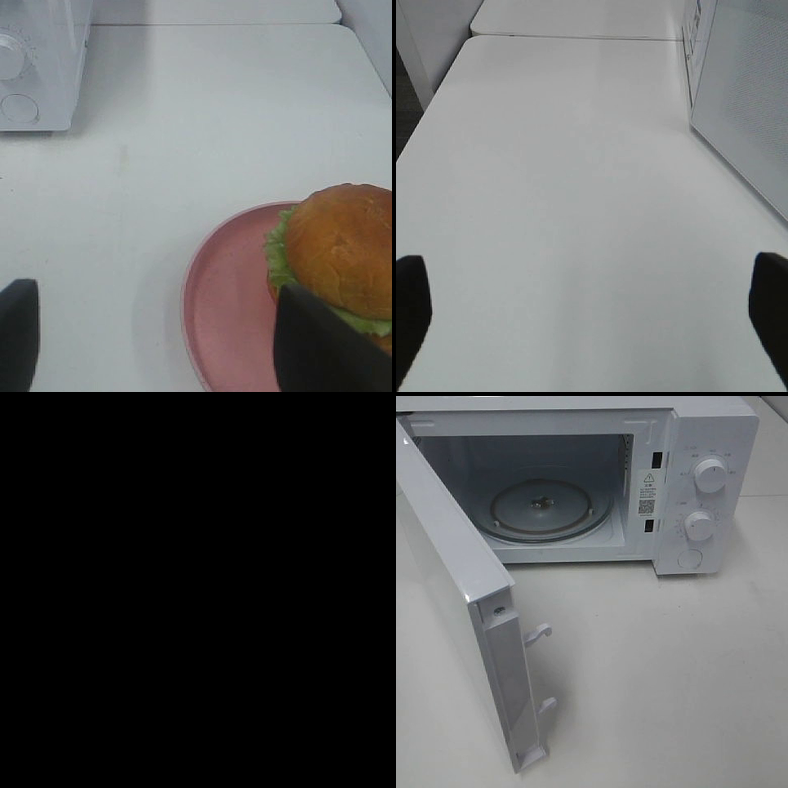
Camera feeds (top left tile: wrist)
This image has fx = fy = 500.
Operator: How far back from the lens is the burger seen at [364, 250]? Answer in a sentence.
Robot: The burger seen at [364, 250] sits 30.9 centimetres from the camera.
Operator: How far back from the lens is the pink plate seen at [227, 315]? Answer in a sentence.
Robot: The pink plate seen at [227, 315] sits 36.5 centimetres from the camera.
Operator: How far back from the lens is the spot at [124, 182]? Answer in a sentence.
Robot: The spot at [124, 182] sits 45.1 centimetres from the camera.
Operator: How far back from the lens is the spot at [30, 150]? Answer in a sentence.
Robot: The spot at [30, 150] sits 47.2 centimetres from the camera.
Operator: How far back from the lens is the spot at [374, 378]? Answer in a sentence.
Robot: The spot at [374, 378] sits 8.4 centimetres from the camera.
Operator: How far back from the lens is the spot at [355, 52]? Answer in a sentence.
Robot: The spot at [355, 52] sits 59.9 centimetres from the camera.
